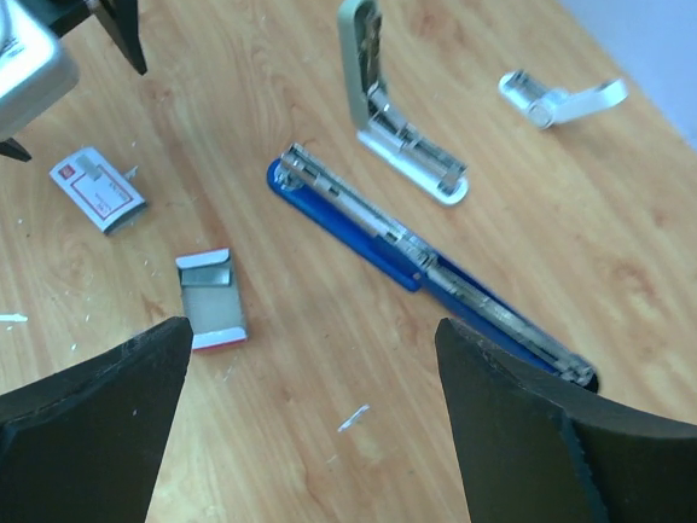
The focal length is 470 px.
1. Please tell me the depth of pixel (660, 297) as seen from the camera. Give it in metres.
About 0.387 metres
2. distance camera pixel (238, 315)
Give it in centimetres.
About 32.8 centimetres
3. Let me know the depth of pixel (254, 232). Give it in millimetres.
About 362 millimetres
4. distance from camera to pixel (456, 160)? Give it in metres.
About 0.378 metres
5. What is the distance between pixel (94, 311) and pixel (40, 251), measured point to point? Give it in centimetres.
About 6.4 centimetres
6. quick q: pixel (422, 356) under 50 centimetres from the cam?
Yes
